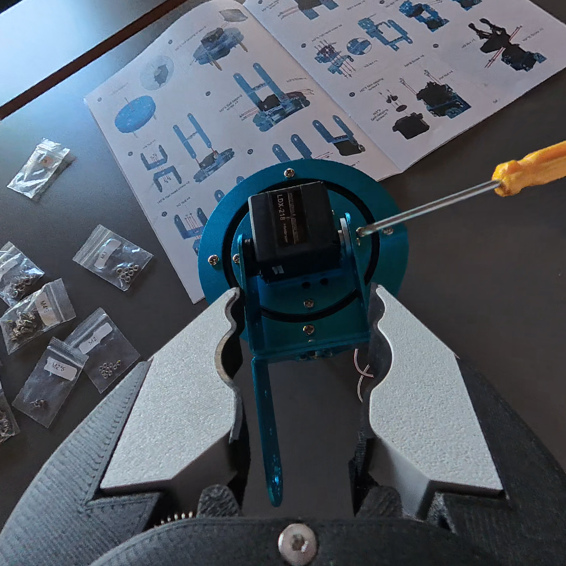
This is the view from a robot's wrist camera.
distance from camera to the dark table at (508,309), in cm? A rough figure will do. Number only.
22

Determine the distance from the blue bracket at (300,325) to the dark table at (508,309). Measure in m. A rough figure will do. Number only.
0.16

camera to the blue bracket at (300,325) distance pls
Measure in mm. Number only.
164

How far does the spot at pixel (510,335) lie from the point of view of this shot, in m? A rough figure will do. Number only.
0.21

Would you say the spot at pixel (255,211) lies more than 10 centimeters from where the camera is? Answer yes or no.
Yes.

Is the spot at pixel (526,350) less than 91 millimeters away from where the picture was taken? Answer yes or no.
No.

